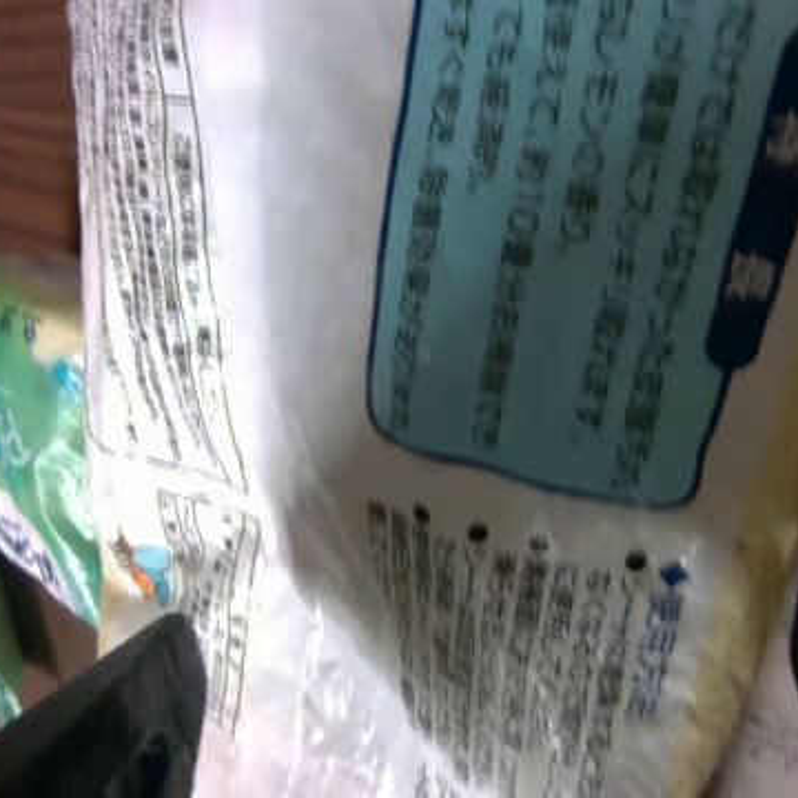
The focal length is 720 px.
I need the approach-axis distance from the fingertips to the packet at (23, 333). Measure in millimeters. 58
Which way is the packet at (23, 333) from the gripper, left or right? left
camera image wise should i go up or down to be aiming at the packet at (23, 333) up
